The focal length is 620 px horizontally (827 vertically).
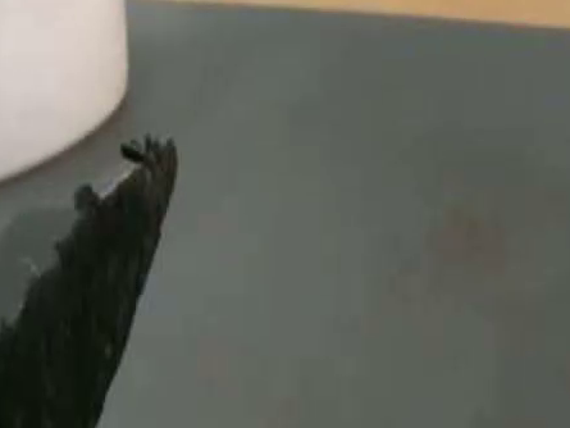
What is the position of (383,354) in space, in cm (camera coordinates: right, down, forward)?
(3.8, 4.0, 24.0)

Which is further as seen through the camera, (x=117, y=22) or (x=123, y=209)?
(x=117, y=22)

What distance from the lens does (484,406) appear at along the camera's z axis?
0.212 m

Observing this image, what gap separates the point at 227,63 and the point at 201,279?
0.224m

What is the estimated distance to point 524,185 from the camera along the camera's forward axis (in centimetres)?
30.7

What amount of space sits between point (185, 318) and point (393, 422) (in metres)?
0.102

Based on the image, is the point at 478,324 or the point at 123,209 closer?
the point at 123,209

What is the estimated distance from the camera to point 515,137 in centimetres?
34.1

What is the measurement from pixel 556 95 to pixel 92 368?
1.130ft

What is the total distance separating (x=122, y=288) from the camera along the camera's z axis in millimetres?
114

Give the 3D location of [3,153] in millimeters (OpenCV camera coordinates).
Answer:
(-155, -27, 378)

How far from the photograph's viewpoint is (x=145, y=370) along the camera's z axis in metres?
0.257

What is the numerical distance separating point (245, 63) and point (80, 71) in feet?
0.421

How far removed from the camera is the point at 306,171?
0.351 metres

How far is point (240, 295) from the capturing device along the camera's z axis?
28.2 cm

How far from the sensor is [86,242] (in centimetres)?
10.4

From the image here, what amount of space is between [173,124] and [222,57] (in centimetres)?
10.0

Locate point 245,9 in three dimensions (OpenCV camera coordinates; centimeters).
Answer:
(-3.5, -14.3, 58.8)

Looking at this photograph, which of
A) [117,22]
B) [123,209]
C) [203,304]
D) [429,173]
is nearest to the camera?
[123,209]

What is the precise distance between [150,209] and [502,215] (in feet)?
0.687

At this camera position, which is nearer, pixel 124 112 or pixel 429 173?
pixel 429 173

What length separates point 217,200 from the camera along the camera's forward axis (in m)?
0.342

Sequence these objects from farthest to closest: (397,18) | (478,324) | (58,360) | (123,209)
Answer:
(397,18)
(478,324)
(123,209)
(58,360)
